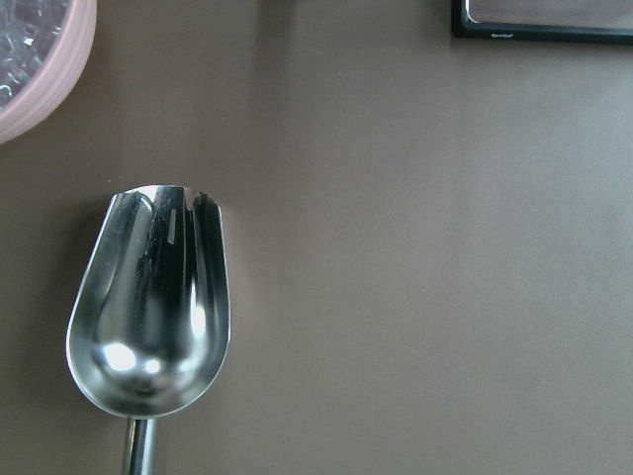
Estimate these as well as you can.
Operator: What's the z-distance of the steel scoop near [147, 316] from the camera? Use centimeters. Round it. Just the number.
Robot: 30
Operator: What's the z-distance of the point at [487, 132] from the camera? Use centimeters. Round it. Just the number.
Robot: 34
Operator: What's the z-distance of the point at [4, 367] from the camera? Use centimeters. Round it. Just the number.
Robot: 31
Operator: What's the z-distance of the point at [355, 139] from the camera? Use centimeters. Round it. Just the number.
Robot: 33
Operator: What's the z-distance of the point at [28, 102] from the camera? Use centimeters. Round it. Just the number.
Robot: 23
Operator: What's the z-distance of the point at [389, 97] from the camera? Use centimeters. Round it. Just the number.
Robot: 33
